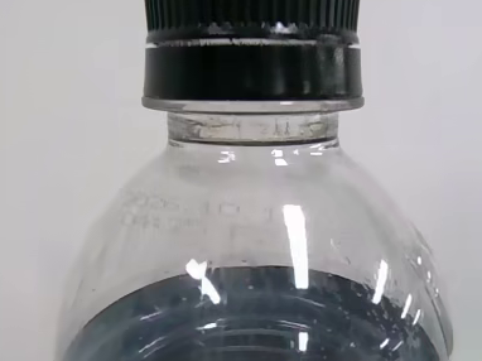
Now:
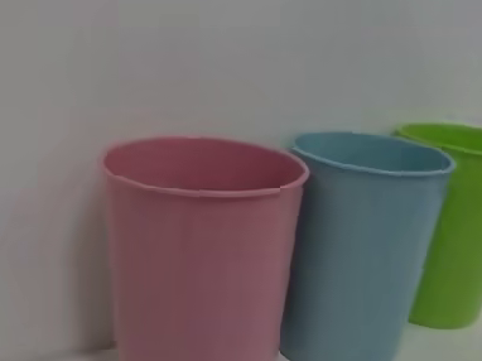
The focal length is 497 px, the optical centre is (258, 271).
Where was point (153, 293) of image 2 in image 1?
out of view
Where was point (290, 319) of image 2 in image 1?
out of view
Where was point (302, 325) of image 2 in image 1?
out of view
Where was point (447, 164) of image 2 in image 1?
out of view
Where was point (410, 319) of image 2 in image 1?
out of view
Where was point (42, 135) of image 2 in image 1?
out of view
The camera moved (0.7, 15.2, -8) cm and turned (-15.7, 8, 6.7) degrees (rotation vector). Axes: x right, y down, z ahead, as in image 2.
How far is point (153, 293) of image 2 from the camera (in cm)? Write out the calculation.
Match in image 1: out of view, so can't triangulate
Depth ≈ 37.3 cm
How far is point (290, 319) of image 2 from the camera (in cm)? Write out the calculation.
Match in image 1: out of view, so can't triangulate
Depth ≈ 52.7 cm
